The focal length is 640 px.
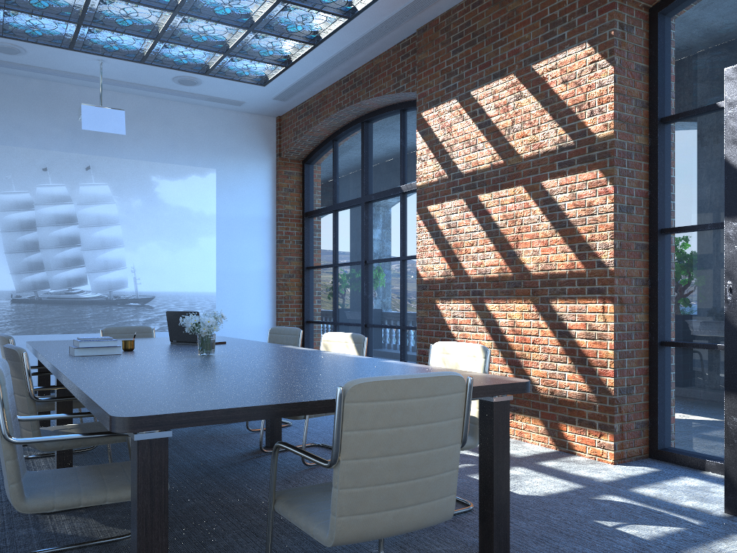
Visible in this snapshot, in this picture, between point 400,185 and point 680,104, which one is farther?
point 400,185

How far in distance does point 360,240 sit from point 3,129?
466 cm

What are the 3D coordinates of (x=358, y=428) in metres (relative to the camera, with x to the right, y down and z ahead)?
(-0.03, 0.41, 2.07)

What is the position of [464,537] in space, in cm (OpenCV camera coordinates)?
(48, 117, 316)

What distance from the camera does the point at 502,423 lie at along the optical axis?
9.51ft

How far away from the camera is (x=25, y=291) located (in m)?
8.04

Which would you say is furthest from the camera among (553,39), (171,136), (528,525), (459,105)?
(171,136)

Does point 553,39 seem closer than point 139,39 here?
Yes

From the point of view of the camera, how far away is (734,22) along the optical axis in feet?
14.1

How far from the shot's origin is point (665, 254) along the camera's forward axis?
4.75 metres

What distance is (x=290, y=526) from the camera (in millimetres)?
3314

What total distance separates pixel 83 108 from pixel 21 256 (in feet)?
6.99

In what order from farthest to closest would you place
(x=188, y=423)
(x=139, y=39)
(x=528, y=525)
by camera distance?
(x=139, y=39) > (x=528, y=525) > (x=188, y=423)

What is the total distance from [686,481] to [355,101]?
5592 mm

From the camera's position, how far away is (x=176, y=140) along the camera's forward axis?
9017 mm

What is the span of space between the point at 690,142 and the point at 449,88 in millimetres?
2389

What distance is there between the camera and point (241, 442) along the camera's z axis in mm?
5302

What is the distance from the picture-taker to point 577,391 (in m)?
4.85

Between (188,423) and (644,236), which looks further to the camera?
(644,236)

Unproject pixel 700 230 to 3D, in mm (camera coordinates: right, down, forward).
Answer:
(2350, -504, 4513)

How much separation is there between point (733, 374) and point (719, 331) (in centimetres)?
102

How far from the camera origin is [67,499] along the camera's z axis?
2.54 metres

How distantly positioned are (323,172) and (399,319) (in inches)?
116
